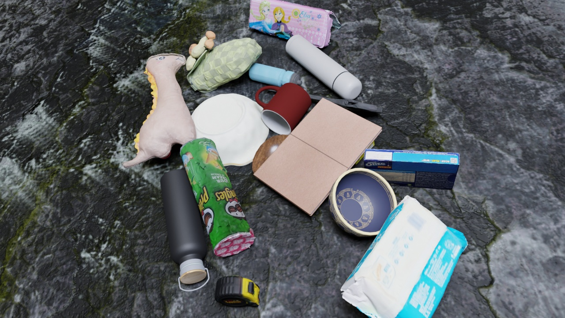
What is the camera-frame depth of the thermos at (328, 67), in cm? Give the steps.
Edge pixels: (288, 39), (358, 95)
True size parallel to the image plane ~ 20.0 cm
Size in pixels = sqrt((358 - 288)**2 + (95 - 39)**2) = 90 px
Focal length ~ 410 px
Depth = focal length * true size / size in pixels = 410 * 20.0 / 90 = 91.1 cm
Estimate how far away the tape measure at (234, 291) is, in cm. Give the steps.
Edge pixels: (215, 291), (259, 291)
True size parallel to the image plane ~ 7.0 cm
Size in pixels = 259 - 215 = 44 px
Depth = focal length * true size / size in pixels = 410 * 7.0 / 44 = 65.2 cm
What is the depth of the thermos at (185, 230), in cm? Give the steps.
Edge pixels: (173, 169), (196, 290)
True size parallel to the image plane ~ 21.7 cm
Size in pixels = sqrt((196 - 173)**2 + (290 - 169)**2) = 123 px
Depth = focal length * true size / size in pixels = 410 * 21.7 / 123 = 72.3 cm
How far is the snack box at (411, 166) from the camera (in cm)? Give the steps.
Edge pixels: (363, 165), (458, 170)
True size parallel to the image plane ~ 16.1 cm
Size in pixels = sqrt((458 - 363)**2 + (170 - 165)**2) = 95 px
Depth = focal length * true size / size in pixels = 410 * 16.1 / 95 = 69.5 cm
